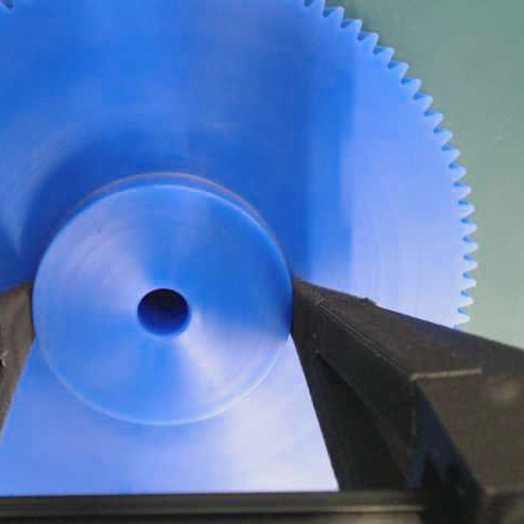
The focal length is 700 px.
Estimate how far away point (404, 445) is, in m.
0.10
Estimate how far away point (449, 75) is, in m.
0.17
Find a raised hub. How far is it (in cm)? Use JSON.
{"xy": [162, 361], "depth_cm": 16.8}
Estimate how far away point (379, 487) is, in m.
0.12
